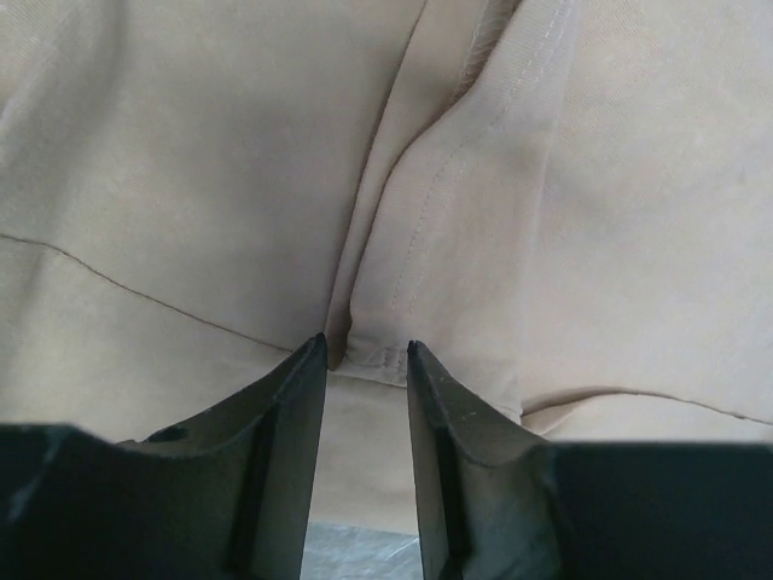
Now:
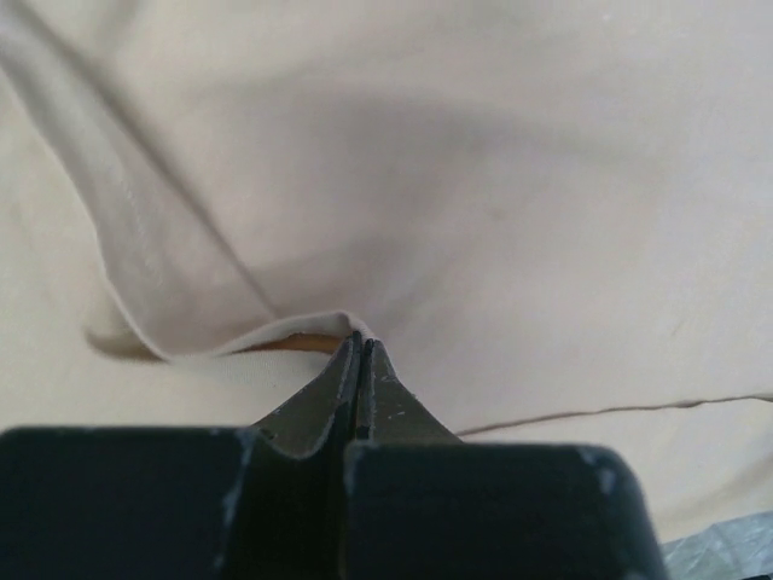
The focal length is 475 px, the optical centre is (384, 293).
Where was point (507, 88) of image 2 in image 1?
out of view
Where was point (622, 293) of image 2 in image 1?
[759, 295]
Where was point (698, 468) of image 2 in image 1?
hidden
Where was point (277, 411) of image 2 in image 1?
on the gripper
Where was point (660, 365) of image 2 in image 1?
[738, 373]
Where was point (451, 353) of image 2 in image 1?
[629, 303]
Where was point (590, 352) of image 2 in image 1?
[709, 342]
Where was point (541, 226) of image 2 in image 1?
[752, 206]
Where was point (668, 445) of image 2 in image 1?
hidden
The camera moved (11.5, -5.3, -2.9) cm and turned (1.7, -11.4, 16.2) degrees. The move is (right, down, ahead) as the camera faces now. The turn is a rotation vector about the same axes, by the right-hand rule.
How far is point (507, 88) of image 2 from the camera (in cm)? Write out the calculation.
In image 1: out of view, so can't triangulate
Depth ≈ 17.3 cm
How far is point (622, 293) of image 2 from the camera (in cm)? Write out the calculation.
In image 1: (759, 295)
Lens distortion: small
With the camera's turn undone = (759, 295) rotated by (-1.7, 11.4, -16.2) degrees = (924, 169)
Shift in x = 924 − 622 = 302 px
Pixels from centre = 924 − 384 = 540 px
Depth = (focal length × move right − pixels from centre × move ahead) / shift = (475 × 11.5 − 540 × (-2.9)) / 302 = (5462.5 − (-1566)) / 302 = 7028.5 / 302 = 23.3 cm
